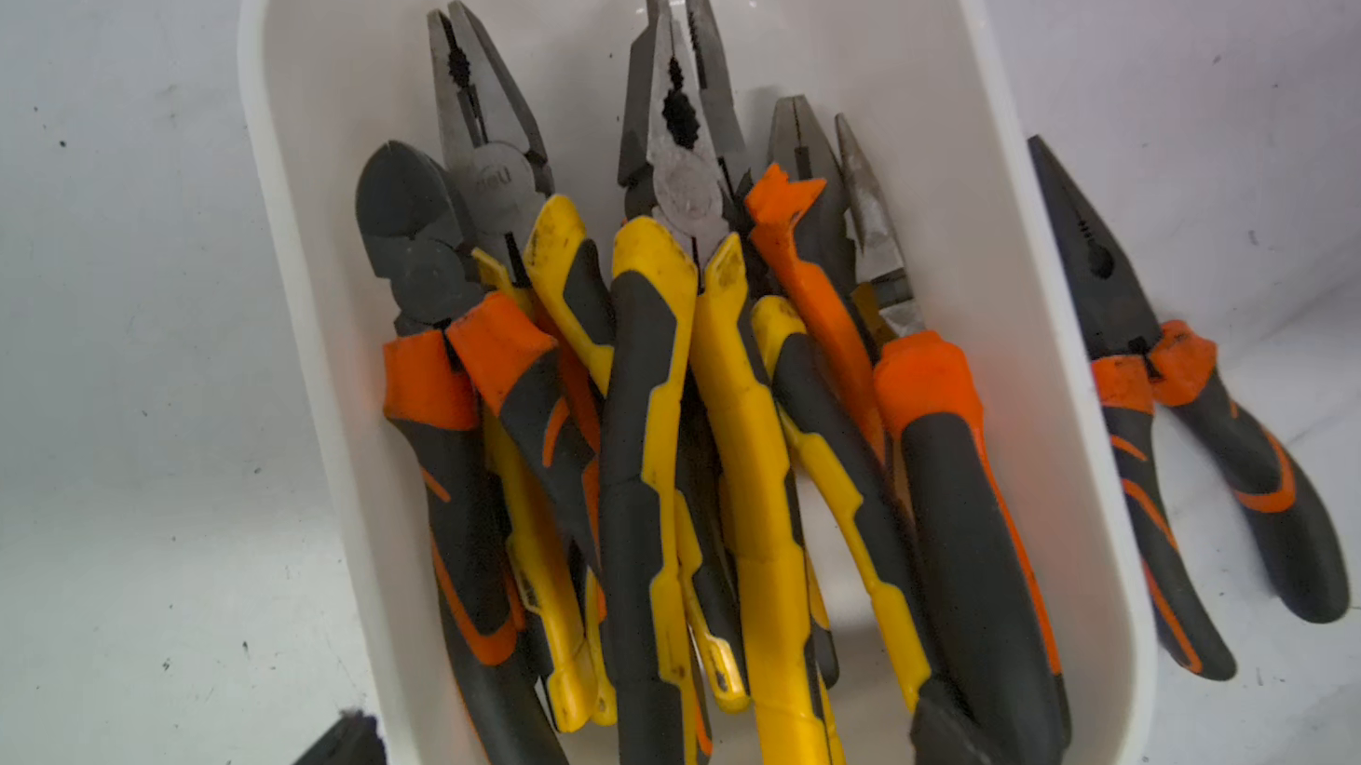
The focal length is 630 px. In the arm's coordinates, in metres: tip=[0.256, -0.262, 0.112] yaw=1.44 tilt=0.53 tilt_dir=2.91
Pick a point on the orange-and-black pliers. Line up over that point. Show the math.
Orange-and-black pliers: pixel (1150, 361)
Spot straight below the gripper: (623, 664)
Gap right in the picture ≈ 0.160 m
Gap up in the picture ≈ 0.060 m
Picture right, in the arm's axes = (cos(yaw), sin(yaw)) = (cos(1.44), sin(1.44)) = (0.130, 0.991)
Picture up, in the arm's axes = (-sin(yaw), cos(yaw)) = (-0.991, 0.130)
Move = gap right · picture right + gap up · picture up = 0.160 · (0.130, 0.991) + 0.060 · (-0.991, 0.130) = (-0.039, 0.166) m
Target = tip + move = (0.256, -0.262) + (-0.039, 0.166) = (0.217, -0.096) m
Distance to move = √((-0.039)² + 0.166²) = 0.171 m
Lined up before the move (within 0.02 m)? 0.171 ≥ 0.02, so no
